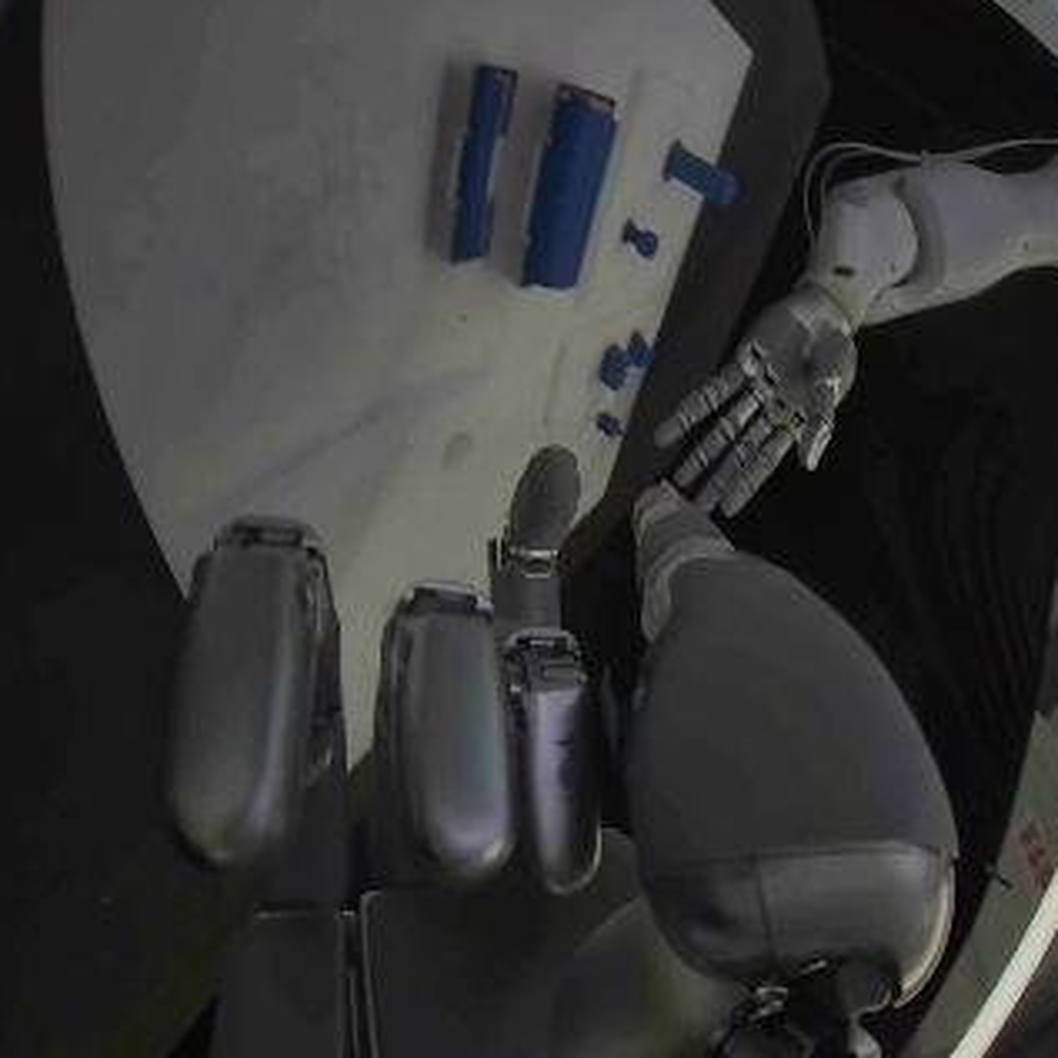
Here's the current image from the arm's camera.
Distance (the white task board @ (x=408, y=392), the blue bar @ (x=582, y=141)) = 10.7 centimetres.
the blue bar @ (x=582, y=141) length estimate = 6.6 centimetres.
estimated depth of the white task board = 17.5 centimetres.
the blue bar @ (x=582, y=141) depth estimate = 14.0 centimetres.
